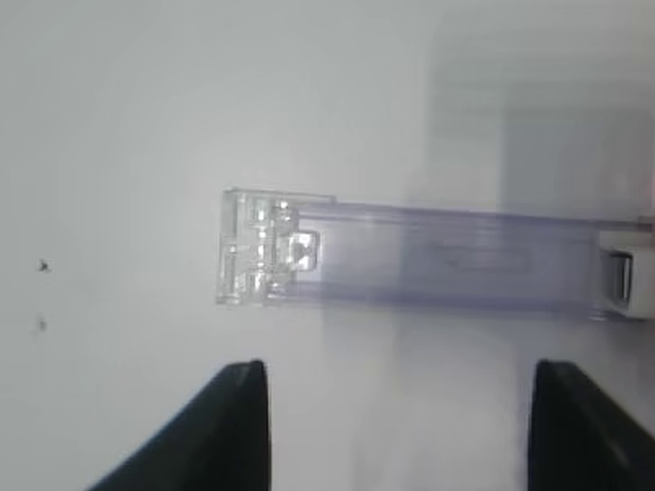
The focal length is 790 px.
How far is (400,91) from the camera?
266 millimetres

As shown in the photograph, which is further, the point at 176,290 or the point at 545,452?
the point at 176,290

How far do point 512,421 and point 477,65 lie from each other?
122mm

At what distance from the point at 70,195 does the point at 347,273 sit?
0.097 meters

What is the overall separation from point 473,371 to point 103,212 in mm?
138

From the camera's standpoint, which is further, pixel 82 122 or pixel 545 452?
pixel 82 122

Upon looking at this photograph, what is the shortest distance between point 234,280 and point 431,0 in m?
0.116

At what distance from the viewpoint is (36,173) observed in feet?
0.918

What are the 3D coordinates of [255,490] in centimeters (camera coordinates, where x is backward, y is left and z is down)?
(-11.2, 1.0, 3.3)

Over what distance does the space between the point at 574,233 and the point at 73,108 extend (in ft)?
0.573

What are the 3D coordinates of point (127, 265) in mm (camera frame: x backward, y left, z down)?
(-280, 68, 7)

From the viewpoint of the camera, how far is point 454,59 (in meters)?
0.263

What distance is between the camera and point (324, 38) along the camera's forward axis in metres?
0.267

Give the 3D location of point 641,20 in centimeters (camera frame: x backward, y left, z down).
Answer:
(-25.5, -10.4, -7.5)

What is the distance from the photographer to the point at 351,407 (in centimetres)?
27.8

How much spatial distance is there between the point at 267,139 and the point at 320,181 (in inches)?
0.91

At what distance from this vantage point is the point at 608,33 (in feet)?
0.843

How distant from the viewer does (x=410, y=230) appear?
0.886ft

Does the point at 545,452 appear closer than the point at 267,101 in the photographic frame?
Yes

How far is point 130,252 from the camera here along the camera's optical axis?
27.9 cm

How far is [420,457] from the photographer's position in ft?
0.911
